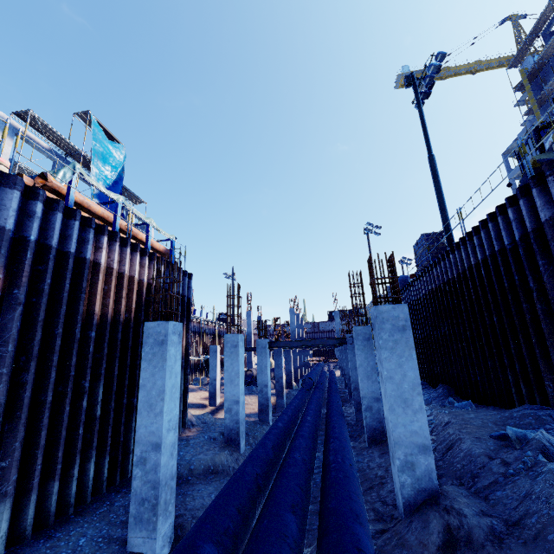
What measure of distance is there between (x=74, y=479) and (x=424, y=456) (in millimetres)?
7875

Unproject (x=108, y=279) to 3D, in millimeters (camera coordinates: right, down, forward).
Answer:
(-5124, 66, 8430)

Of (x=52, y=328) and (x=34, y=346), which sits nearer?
(x=34, y=346)

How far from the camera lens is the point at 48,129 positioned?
19641 mm

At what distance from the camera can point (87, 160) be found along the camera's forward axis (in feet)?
72.8

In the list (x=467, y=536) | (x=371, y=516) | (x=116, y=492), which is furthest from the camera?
(x=116, y=492)

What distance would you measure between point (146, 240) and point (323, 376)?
1733 centimetres

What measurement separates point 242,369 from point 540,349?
922 cm

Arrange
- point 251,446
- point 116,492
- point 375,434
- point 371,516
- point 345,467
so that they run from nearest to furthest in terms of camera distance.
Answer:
point 345,467 < point 371,516 < point 116,492 < point 375,434 < point 251,446

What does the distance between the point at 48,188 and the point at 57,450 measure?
6.77m

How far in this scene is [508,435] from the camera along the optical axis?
19.7 feet

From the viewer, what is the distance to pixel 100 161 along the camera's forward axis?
23.1 m

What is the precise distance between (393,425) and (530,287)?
602 cm

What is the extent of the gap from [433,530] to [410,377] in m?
2.09

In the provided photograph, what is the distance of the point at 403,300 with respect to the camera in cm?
1953

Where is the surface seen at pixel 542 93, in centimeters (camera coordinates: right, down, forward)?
(3170, -2187, 3309)

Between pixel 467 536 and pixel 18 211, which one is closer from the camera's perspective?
pixel 467 536

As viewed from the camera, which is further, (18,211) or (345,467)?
(18,211)

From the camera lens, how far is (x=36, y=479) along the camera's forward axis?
5.86 m

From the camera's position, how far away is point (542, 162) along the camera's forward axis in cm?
912

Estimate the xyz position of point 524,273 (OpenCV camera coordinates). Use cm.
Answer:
(688, -11, 771)

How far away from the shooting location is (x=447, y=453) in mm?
6352

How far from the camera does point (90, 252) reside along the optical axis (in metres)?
7.77
